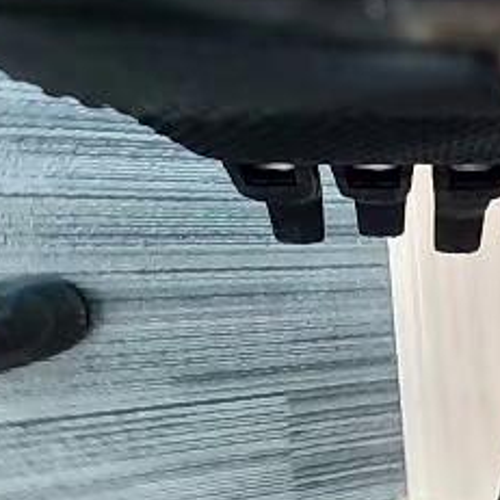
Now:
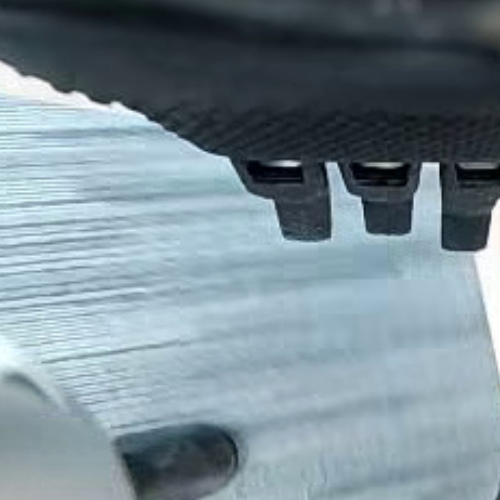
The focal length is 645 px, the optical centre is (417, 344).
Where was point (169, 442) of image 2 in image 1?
[8, 293]
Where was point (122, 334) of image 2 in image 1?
out of view
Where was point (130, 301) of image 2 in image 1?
out of view
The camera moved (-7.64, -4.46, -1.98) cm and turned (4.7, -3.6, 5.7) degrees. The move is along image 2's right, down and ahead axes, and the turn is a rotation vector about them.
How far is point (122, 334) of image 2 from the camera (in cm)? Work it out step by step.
In image 1: out of view, so can't triangulate
Depth by eye: about 55.7 cm
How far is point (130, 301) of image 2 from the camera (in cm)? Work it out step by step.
In image 1: out of view, so can't triangulate
Depth by eye: about 56.3 cm
